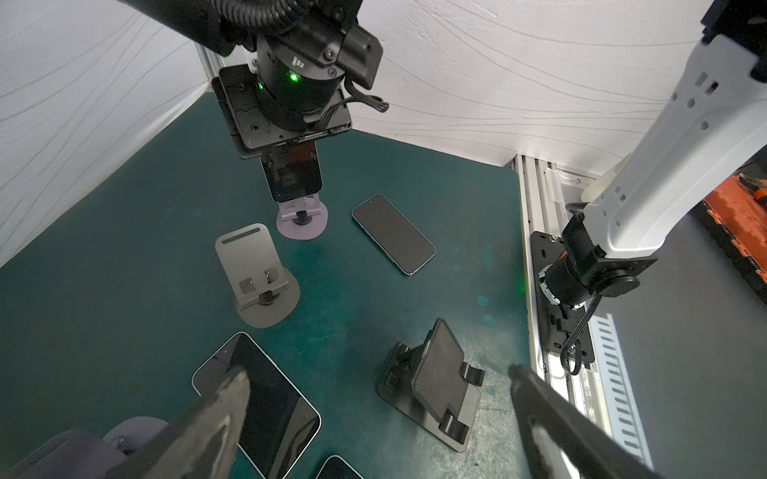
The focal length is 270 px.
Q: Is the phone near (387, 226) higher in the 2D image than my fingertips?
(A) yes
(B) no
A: (A)
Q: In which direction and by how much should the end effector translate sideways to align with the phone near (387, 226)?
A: right by 1.4 centimeters
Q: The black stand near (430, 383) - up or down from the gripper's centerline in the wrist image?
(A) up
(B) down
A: (B)
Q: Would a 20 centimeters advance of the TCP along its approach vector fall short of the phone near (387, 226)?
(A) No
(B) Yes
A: (B)
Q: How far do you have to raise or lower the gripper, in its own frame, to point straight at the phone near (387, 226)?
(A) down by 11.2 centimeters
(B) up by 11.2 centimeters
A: (A)
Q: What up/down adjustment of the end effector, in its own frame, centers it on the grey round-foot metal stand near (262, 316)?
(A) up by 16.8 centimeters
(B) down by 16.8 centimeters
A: (B)
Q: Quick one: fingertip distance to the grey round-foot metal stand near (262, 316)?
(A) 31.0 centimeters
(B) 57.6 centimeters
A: (A)
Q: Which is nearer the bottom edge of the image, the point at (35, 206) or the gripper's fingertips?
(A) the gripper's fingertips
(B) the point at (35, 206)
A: (A)
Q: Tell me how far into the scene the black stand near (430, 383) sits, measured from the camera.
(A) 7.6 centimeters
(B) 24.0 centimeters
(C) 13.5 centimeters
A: (B)
